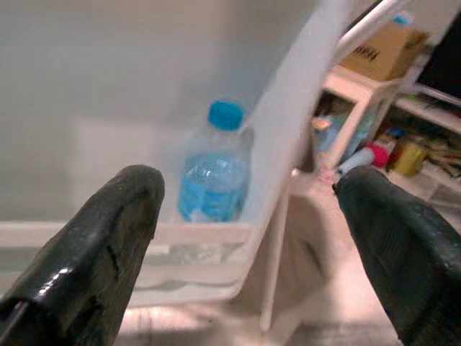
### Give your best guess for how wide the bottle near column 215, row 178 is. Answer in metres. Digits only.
0.054

